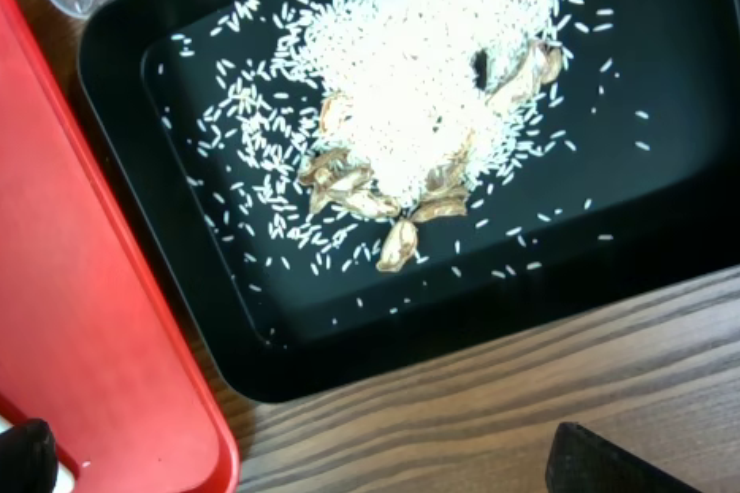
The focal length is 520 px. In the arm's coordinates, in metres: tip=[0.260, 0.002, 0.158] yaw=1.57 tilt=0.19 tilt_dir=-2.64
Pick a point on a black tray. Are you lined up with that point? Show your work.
Black tray: pixel (702, 200)
Spot straight below the gripper: (333, 241)
Gap right in the image ≈ 0.165 m
Gap up in the image ≈ 0.024 m
Image right, in the arm's axes = (cos(yaw), sin(yaw)) = (cos(1.57), sin(1.57)) = (0.001, 1.000)
Image up, in the arm's axes = (-sin(yaw), cos(yaw)) = (-1.000, 0.001)
Move = gap right × image right + gap up × image up = 0.165 × (0.001, 1.000) + 0.024 × (-1.000, 0.001) = (-0.024, 0.165) m
Goal = tip + move = (0.260, 0.002) + (-0.024, 0.165) = (0.236, 0.167) m
Distance to move = √((-0.024)² + 0.165²) = 0.167 m
Lined up (within 0.02 m)? 0.167 ≥ 0.02, so no
